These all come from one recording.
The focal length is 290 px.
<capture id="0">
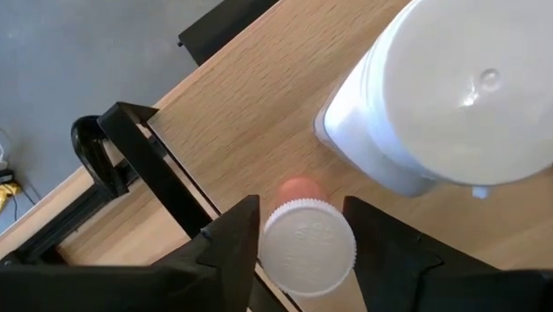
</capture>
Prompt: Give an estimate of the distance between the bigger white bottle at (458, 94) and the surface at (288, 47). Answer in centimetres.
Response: 9.4cm

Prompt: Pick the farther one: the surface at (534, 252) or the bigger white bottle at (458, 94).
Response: the surface at (534, 252)

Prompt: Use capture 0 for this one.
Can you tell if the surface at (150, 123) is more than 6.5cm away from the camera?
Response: yes

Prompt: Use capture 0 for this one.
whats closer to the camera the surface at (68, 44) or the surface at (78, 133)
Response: the surface at (78, 133)

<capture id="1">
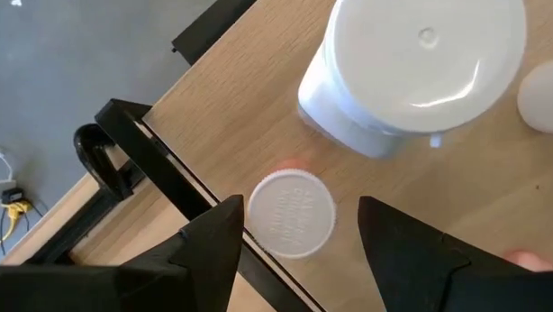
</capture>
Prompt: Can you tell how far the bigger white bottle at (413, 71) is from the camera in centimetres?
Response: 5.9cm

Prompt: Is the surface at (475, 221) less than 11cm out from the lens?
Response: no

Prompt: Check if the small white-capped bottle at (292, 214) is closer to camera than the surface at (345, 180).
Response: yes

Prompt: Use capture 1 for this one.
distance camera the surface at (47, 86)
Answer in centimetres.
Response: 119.6cm

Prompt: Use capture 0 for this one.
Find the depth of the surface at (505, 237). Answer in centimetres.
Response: 13.5cm

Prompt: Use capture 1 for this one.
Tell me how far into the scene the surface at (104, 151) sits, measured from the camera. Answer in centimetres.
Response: 28.7cm

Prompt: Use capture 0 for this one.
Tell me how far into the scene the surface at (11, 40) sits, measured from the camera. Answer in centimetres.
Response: 117.5cm

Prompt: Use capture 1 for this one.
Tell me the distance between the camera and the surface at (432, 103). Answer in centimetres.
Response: 5.9cm

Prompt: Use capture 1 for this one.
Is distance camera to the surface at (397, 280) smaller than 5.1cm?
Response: no

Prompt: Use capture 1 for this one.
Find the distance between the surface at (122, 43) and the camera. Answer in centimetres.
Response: 115.3cm

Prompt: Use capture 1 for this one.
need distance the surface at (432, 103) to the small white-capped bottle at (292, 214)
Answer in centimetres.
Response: 5.5cm

